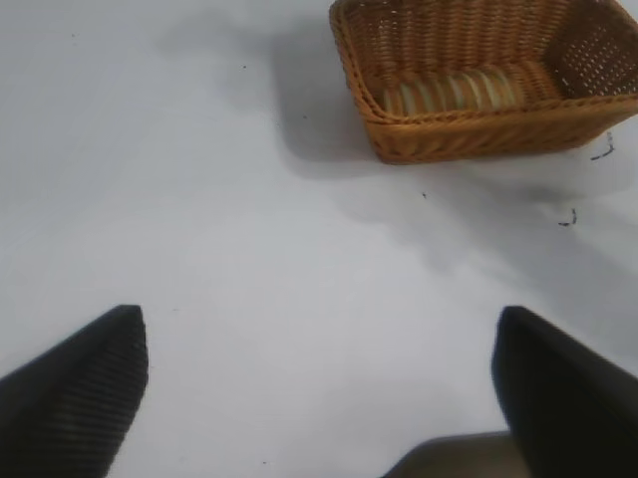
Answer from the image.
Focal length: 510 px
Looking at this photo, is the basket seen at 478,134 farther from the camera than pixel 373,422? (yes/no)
yes

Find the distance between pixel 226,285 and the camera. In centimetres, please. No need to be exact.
37 centimetres

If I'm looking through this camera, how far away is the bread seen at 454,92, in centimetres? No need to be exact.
49 centimetres

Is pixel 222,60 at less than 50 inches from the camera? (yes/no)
yes

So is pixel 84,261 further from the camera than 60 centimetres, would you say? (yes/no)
no

